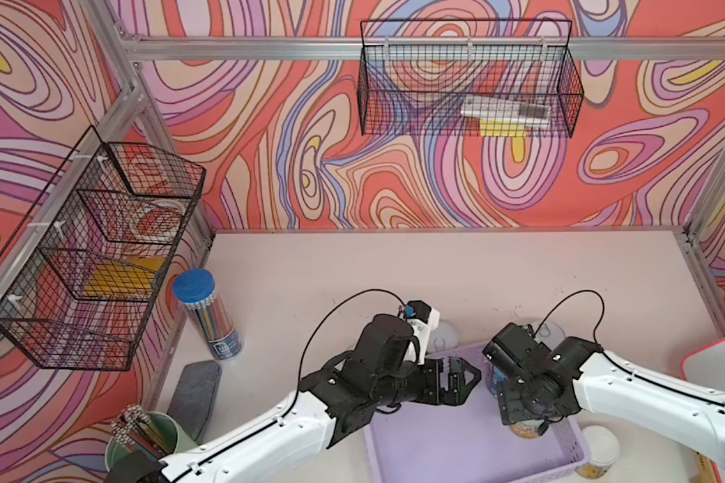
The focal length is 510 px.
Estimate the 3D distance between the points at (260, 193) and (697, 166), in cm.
99.0
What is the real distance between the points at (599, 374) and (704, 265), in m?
0.812
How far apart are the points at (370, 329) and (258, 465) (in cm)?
20.5
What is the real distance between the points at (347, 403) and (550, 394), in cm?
24.2
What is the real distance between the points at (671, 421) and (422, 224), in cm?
84.2
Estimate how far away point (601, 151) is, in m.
1.108
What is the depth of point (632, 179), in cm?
115.8
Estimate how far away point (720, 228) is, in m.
1.173
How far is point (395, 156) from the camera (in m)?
1.108
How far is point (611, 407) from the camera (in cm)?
57.1
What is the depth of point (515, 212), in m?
1.235
